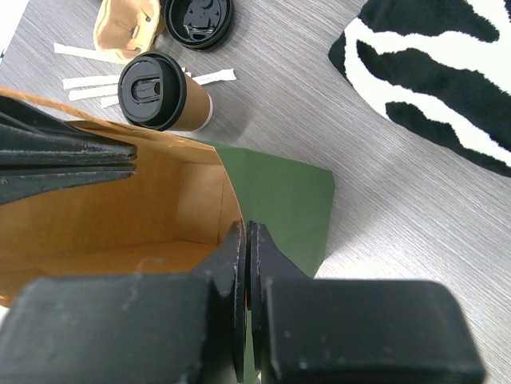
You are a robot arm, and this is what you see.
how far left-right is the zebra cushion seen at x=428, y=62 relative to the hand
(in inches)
6.1 in to the right, approximately.
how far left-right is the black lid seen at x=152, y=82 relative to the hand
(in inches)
4.4 in to the left, approximately.
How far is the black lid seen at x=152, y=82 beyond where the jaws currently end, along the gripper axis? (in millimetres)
About 223 mm along the axis.
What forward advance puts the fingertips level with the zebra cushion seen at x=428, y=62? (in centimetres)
About 18.6 cm, forward only.
